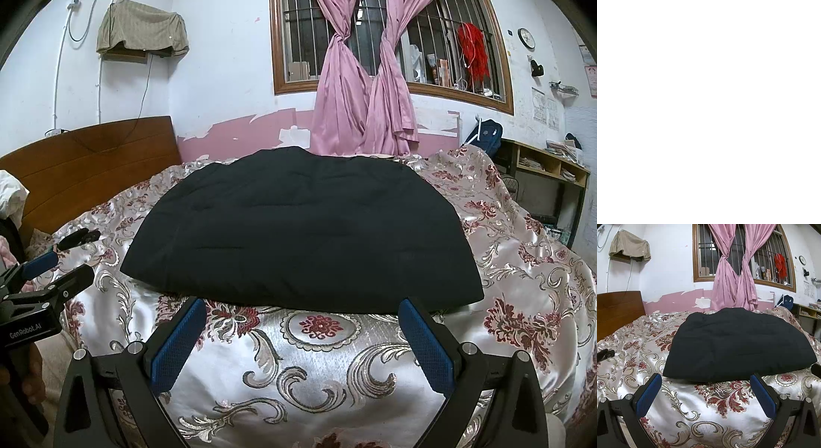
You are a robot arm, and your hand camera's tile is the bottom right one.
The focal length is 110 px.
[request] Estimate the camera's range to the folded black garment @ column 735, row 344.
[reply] 27.2cm
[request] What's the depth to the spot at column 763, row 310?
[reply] 143.5cm
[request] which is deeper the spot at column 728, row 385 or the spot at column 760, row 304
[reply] The spot at column 760, row 304
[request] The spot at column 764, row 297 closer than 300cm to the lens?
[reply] Yes
